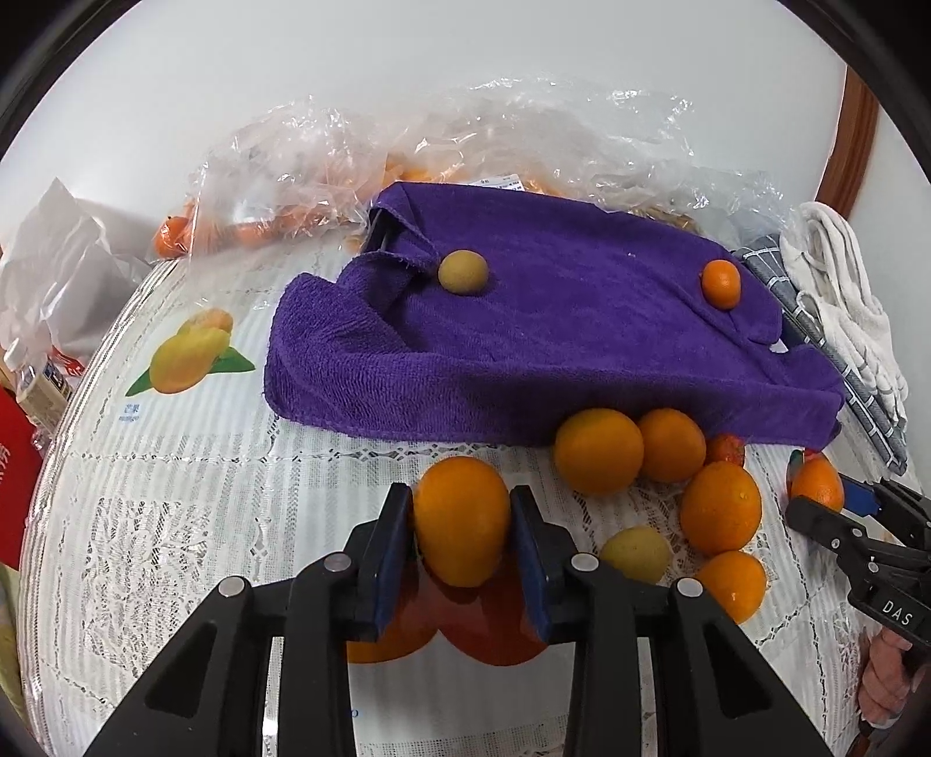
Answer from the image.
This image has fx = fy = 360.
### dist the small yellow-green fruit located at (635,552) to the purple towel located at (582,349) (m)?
0.111 m

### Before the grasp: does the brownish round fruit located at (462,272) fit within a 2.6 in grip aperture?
yep

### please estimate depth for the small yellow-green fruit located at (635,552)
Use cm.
10.1 cm

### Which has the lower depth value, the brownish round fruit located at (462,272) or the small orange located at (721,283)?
the brownish round fruit

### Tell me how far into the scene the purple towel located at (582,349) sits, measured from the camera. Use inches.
7.1 in

